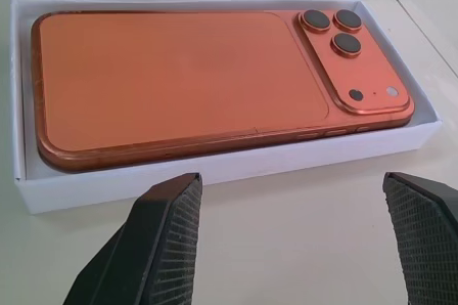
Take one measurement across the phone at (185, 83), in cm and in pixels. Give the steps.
Physical size ~ 16.8 cm
Endpoints: (34, 94), (393, 69)
Size in the image = sqrt((393 - 34)**2 + (94 - 69)**2) = 360 px
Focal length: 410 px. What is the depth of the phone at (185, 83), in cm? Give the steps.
Distance = focal length * physical size / size in the image = 410 * 16.8 / 360 = 19.1 cm
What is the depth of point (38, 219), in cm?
14.9
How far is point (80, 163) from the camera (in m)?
0.143
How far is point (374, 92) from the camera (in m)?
0.198
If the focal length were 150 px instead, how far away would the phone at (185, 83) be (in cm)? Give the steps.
Distance = focal length * physical size / size in the image = 150 * 16.8 / 360 = 7.0 cm
